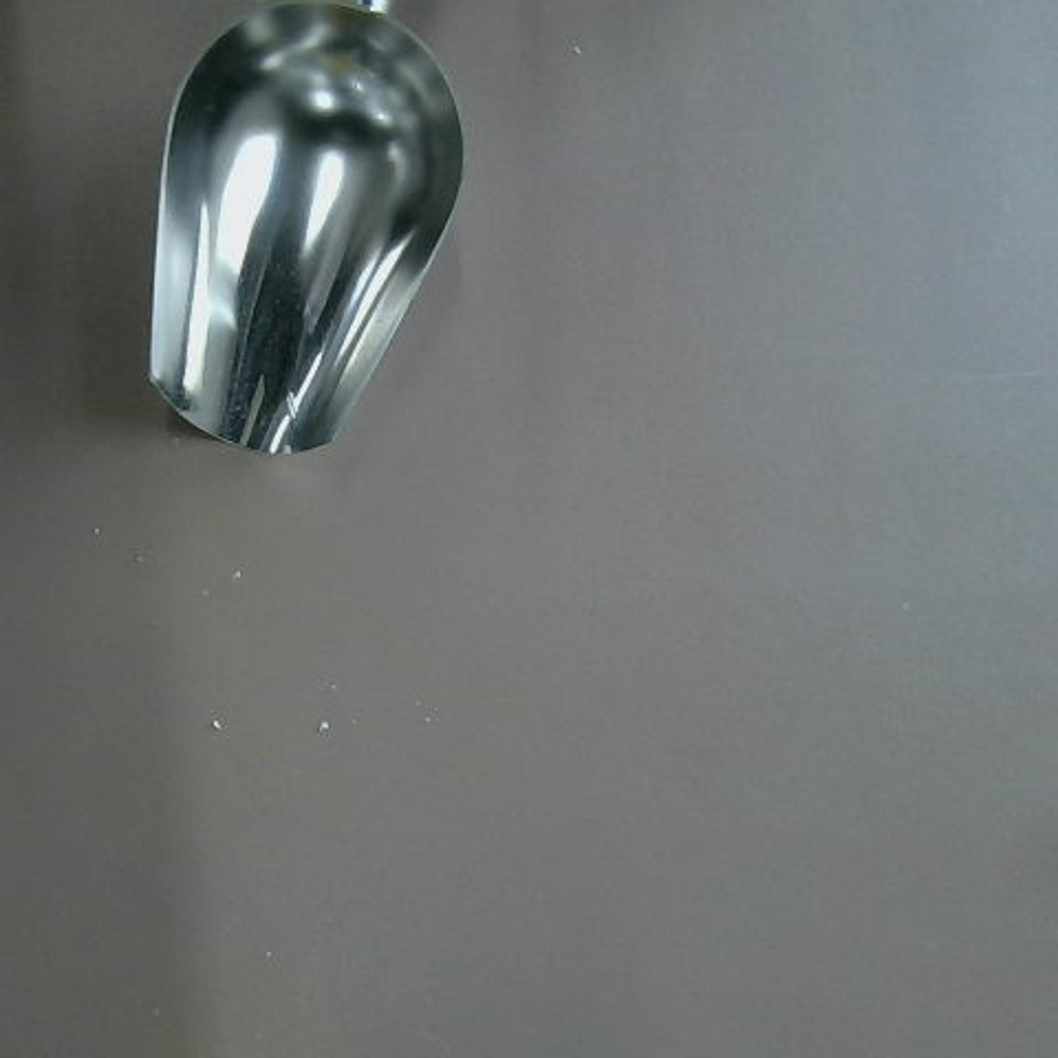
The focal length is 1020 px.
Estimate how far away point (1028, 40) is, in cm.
37.8
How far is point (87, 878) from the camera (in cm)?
37.3
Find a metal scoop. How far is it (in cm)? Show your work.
Location: (298, 278)
Opposite edges: (156, 206), (441, 240)
Size in the image = √((441 − 156)² + (240 − 206)²) = 287 px
Real size ≈ 9.5 cm
Depth = focal length × real size ÷ size in the image = 1020 × 9.5 ÷ 287 = 33.8 cm
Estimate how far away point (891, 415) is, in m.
0.381
